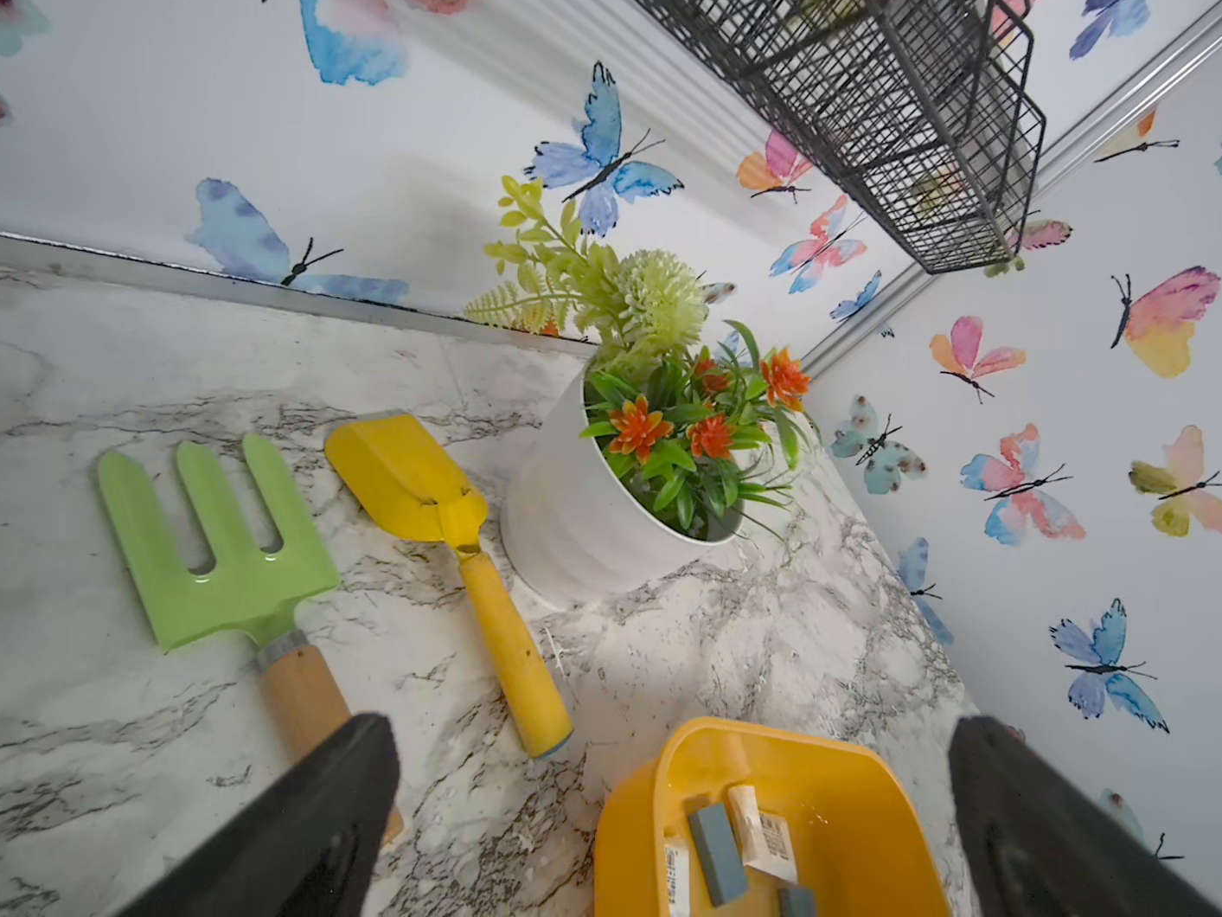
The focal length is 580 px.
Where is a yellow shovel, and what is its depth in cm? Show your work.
Pixel: (393, 464)
Edge pixels: (367, 420), (572, 724)
Size in the image = √((572 − 367)² + (724 − 420)²) = 367 px
True size ≈ 19.5 cm
Distance = focal length × true size ÷ size in the image = 580 × 19.5 ÷ 367 = 30.8 cm
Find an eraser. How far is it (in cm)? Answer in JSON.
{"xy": [709, 821], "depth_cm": 34.7}
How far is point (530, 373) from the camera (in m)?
0.49
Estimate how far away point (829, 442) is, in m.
0.94
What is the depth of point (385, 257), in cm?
41.2
